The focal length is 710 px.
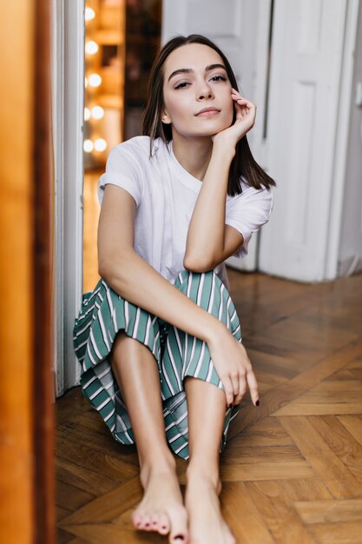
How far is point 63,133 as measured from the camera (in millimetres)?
1736

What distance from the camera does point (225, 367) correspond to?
1.38m

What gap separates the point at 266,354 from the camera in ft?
7.59

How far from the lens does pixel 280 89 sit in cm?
327

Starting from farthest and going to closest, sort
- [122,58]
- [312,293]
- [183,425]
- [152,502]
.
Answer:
[122,58] → [312,293] → [183,425] → [152,502]

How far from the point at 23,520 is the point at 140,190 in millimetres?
941

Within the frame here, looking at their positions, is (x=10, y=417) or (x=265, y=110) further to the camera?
(x=265, y=110)

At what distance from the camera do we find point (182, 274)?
5.13 feet

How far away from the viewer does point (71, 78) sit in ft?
5.73

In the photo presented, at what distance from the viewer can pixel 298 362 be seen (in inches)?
88.4

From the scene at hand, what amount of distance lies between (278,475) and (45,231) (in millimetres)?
931

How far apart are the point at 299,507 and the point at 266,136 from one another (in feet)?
7.27

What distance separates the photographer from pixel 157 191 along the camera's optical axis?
1.68 m

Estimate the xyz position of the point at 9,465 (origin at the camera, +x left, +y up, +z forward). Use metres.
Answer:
(0.20, -0.22, 0.83)

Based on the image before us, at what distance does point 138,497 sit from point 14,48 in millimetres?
951

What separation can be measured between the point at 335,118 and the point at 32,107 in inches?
102

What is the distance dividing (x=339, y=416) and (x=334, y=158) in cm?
165

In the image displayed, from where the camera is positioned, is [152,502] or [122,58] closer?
[152,502]

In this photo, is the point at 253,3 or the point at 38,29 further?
the point at 253,3

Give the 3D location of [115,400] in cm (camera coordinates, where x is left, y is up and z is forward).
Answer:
(15, -29, 161)

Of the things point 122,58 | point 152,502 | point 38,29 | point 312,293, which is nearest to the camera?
point 38,29

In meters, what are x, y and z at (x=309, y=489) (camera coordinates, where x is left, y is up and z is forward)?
(-0.26, -0.45, 1.47)

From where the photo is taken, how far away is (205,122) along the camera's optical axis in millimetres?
1640
